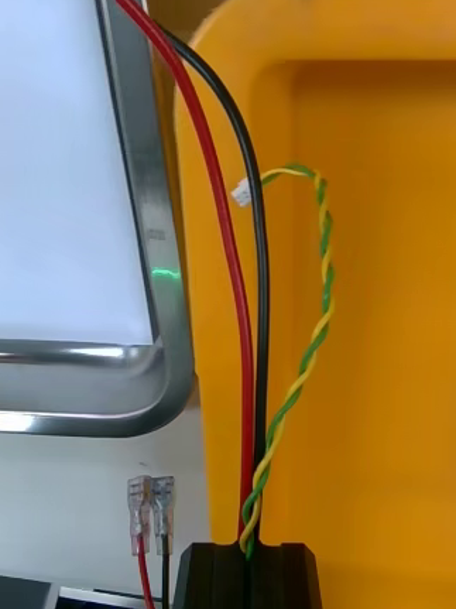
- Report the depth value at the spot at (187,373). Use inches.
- Somewhere near 7.7 in.
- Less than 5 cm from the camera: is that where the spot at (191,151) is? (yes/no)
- no
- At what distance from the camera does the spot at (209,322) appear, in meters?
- About 0.142 m.
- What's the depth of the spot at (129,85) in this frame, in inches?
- Roughly 6.0 in.
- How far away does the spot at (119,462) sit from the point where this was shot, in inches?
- About 10.6 in from the camera.
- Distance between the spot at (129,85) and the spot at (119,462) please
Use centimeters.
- About 18.0 cm apart.
